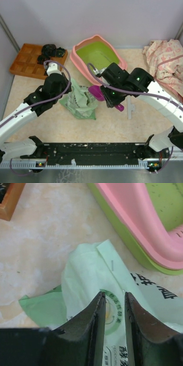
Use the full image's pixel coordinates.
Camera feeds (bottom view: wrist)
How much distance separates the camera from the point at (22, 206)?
Roughly 37.8cm.
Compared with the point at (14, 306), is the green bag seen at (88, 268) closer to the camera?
Yes.
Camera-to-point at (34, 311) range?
Roughly 31.8cm.
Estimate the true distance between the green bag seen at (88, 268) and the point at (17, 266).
Roughly 20.6cm.
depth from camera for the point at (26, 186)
Roughly 38.7cm.
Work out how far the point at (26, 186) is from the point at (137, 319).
Roughly 38.6cm.
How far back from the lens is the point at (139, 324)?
Roughly 8.5cm.
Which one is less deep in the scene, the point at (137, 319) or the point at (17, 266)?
The point at (137, 319).
